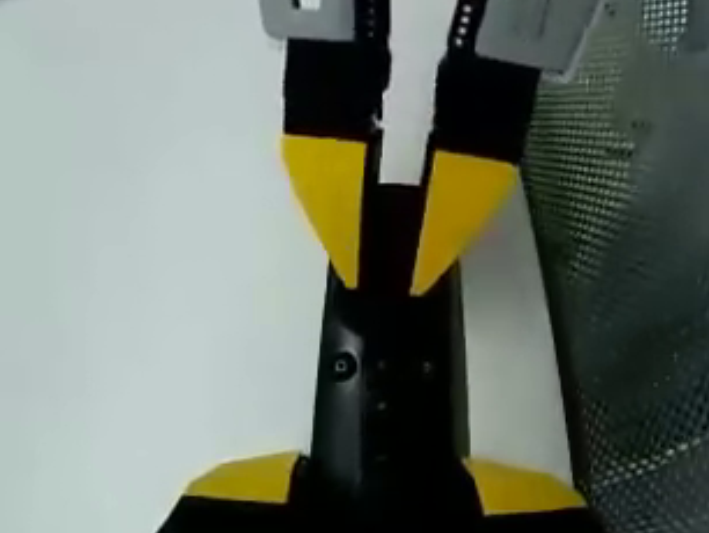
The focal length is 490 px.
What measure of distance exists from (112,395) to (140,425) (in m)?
0.015

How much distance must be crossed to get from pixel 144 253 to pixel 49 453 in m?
0.082

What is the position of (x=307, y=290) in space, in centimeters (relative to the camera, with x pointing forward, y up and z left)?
(16.2, -0.8, 1.6)

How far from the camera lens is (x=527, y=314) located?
0.499 feet

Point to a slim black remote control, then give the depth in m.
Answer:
[376,455], 0.113 m

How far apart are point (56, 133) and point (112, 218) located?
0.087 m

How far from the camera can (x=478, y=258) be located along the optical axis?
0.165 m

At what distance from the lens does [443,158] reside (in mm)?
106

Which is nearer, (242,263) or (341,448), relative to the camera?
(341,448)

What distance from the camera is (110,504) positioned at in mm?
124

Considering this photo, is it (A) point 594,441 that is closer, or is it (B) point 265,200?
(A) point 594,441

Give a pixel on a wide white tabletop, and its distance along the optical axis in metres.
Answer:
[40,293], 0.166 metres

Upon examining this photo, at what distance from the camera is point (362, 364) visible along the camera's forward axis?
12.8cm

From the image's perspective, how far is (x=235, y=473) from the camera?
3.77 inches

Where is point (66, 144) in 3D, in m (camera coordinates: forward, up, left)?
(0.214, 0.058, 0.149)

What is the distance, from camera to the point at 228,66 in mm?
239

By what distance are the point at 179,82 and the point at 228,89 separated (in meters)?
0.032

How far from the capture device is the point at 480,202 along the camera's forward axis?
111 millimetres
